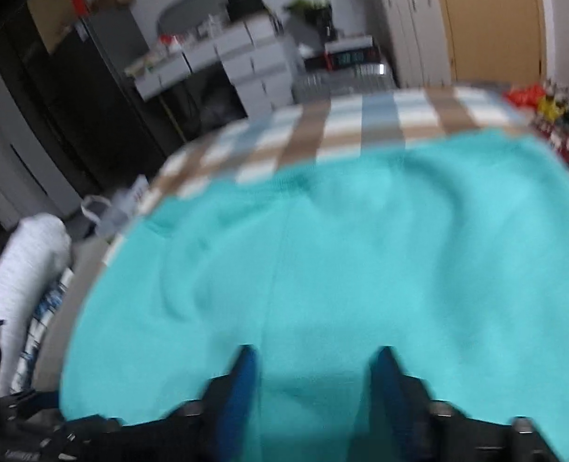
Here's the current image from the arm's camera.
Between the surface at (321, 348) and the surface at (457, 73), the one closer to the camera is the surface at (321, 348).
The camera's distance to the surface at (91, 180) is greater than its distance to the surface at (320, 325) by 196.6 centimeters.
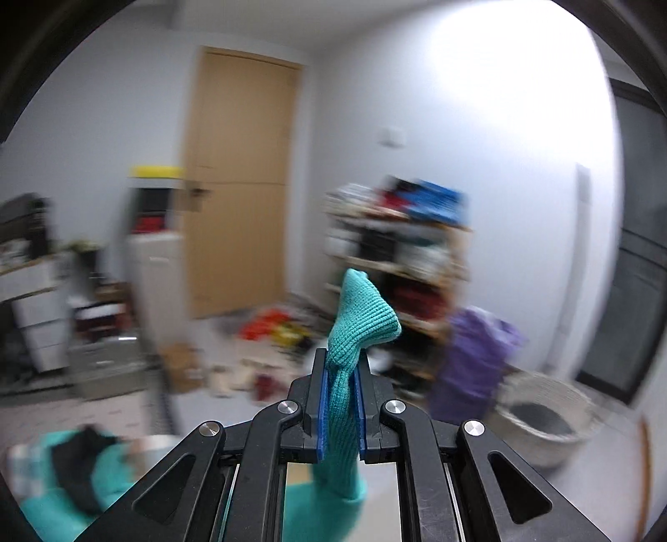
Between the surface at (479, 283) and the surface at (218, 203), the one closer to the camera is the surface at (479, 283).
The camera's distance to the surface at (299, 99) is greater than its distance to the surface at (431, 114) by 55.7 centimeters.
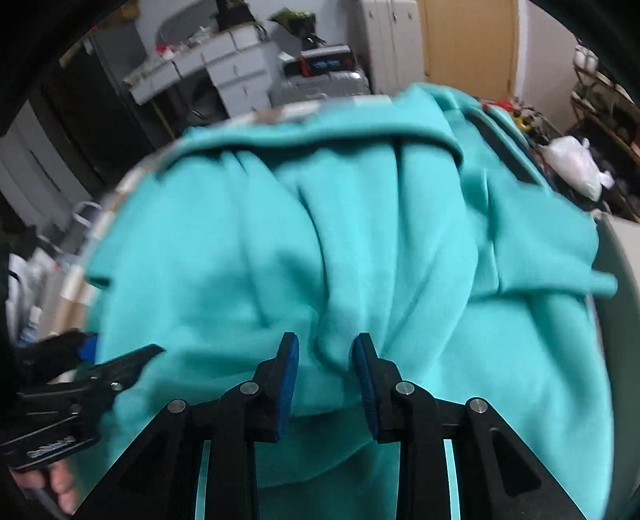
Between the surface at (163, 99) and the surface at (447, 423), the one closer to the camera is the surface at (447, 423).
The camera's distance to the surface at (231, 108) is greater than its distance to the surface at (272, 369) by 98.1 centimeters.
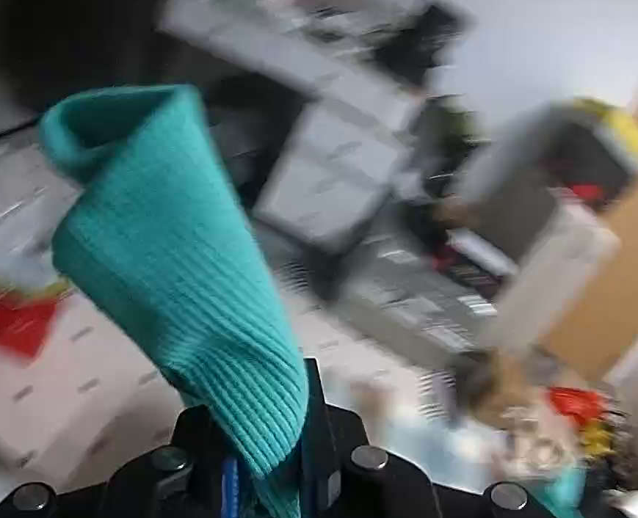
Between the surface at (8, 368) and the surface at (119, 219), the one closer to the camera is the surface at (119, 219).
The camera's distance to the surface at (384, 227) is greater than its distance to the surface at (429, 511) by 124.9 centimeters.
